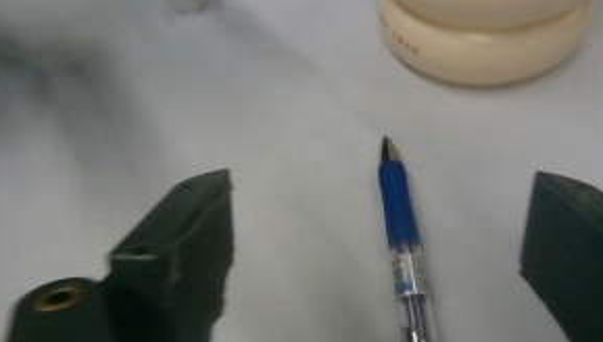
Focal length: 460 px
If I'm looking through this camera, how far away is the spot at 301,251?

approximately 18 centimetres

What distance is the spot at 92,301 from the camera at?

approximately 7 centimetres

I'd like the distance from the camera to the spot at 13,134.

approximately 25 centimetres

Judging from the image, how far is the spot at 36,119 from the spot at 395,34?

approximately 20 centimetres

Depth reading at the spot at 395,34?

approximately 22 centimetres

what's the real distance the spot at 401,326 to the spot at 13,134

approximately 23 centimetres

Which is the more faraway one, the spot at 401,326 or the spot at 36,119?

the spot at 36,119

